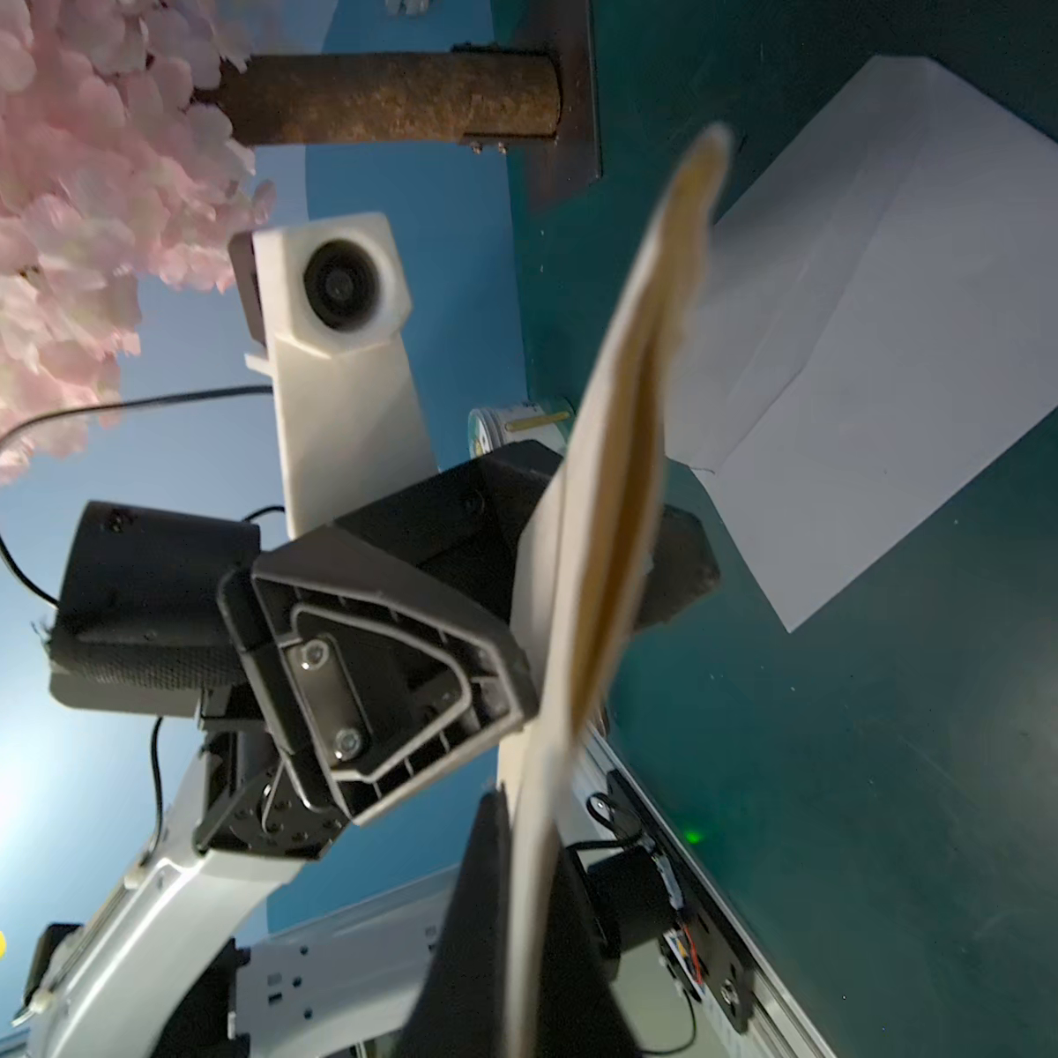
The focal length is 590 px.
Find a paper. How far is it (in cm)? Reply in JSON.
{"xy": [937, 319], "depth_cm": 21.9}
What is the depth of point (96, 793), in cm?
66.6
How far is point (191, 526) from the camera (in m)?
0.205
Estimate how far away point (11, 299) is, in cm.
27.1
